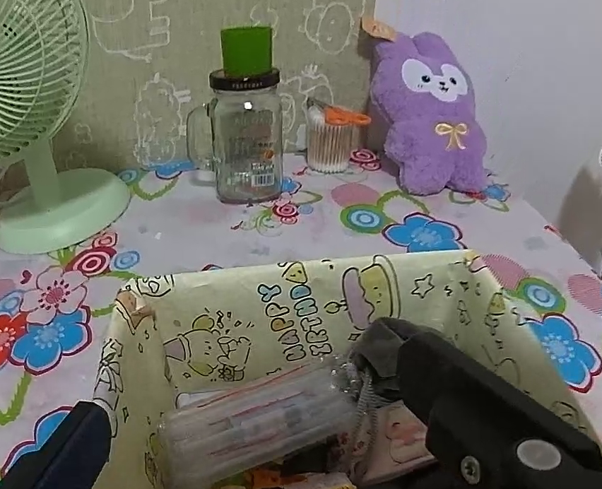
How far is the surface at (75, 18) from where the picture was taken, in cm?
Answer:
28.4cm
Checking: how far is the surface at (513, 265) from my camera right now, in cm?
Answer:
38.9cm
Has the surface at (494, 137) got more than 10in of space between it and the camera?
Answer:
yes
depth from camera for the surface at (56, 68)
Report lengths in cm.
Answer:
29.6cm
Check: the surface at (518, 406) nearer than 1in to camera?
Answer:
no
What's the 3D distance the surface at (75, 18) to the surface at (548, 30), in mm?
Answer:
660mm
